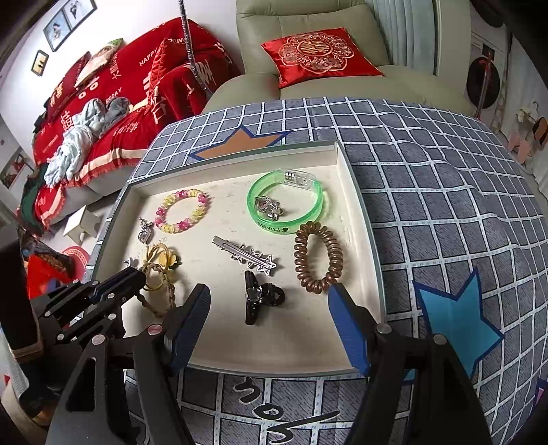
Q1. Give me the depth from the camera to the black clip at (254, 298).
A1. Around 151 millimetres

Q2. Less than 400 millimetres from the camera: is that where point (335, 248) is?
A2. Yes

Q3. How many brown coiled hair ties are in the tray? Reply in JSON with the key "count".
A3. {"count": 1}

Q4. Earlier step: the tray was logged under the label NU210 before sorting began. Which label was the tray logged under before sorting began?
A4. The tray was logged under the label NU210.

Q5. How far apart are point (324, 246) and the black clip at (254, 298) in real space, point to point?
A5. Around 74 millimetres

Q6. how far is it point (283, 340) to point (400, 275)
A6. Around 110 millimetres

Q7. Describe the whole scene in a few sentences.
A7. A pale tray holding hair accessories and jewellery-like items sits on a dark checked cloth with star shapes, with black gripper parts reaching in from the bottom of the view. Behind it are a pale green seat with a red patterned cushion and a sofa covered with a red throw.

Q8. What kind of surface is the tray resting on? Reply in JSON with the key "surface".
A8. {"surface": "table with a dark checked cloth decorated with stars"}

